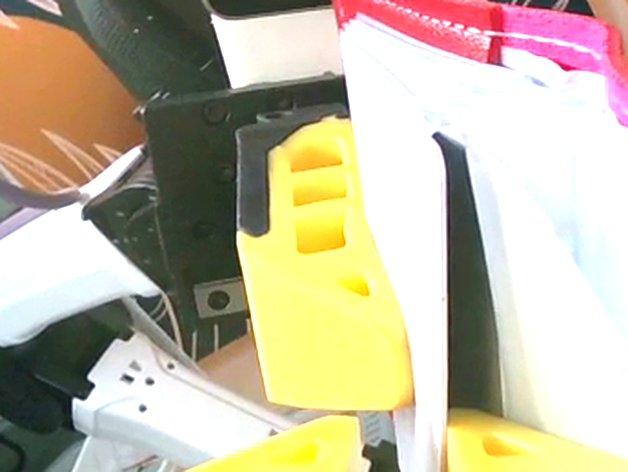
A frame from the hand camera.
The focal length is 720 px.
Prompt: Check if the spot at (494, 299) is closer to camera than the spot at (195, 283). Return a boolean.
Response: true

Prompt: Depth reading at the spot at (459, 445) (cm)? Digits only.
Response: 7.9

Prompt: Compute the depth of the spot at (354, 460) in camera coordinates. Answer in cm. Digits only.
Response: 8.1

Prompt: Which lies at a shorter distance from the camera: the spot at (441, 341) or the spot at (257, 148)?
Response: spot at (441, 341)

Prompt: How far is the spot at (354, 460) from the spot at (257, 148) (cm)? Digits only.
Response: 8.4

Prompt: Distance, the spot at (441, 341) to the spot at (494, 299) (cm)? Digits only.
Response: 0.8

